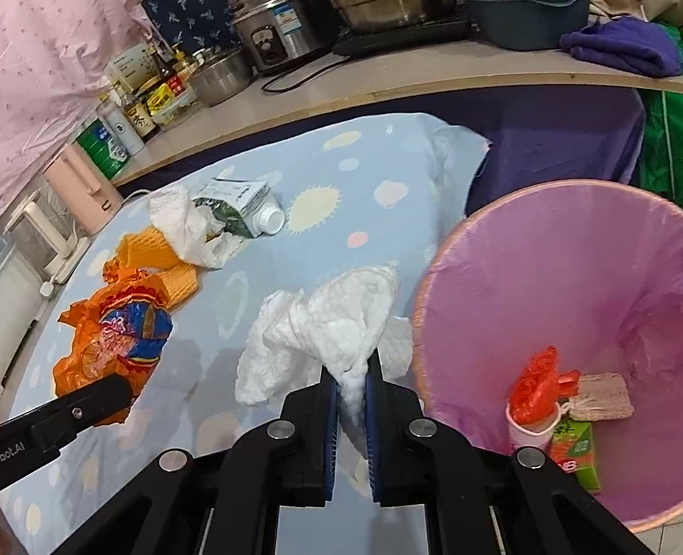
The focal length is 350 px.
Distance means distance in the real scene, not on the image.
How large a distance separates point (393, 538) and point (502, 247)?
21.2cm

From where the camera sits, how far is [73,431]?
0.372ft

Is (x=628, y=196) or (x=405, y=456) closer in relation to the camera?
(x=405, y=456)

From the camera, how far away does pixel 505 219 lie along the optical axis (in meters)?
0.240

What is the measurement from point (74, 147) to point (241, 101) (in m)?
0.445

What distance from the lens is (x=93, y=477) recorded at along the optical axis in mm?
233

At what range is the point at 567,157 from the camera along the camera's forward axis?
49.9 centimetres

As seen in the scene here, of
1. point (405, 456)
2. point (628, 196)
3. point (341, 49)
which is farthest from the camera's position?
point (341, 49)

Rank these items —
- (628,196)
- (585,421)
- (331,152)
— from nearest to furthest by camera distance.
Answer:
(628,196) < (585,421) < (331,152)

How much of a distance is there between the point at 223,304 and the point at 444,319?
203mm

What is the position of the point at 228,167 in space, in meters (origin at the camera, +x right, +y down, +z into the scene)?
(-0.182, -0.175, 0.519)

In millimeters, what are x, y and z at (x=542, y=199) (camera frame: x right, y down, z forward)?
(156, -61, 234)

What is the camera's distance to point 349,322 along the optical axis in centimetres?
11.5

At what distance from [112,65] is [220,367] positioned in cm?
126.5

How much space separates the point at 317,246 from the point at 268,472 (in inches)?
10.43

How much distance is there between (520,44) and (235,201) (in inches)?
18.81

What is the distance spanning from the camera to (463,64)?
424 mm

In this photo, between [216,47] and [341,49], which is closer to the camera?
[341,49]

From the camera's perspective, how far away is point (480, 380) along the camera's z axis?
24.6 cm

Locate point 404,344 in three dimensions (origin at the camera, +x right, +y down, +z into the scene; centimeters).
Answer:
(2.5, 2.6, 13.4)

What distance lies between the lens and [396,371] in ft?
0.422

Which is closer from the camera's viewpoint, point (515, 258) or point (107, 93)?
point (515, 258)

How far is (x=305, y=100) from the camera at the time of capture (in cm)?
53.3
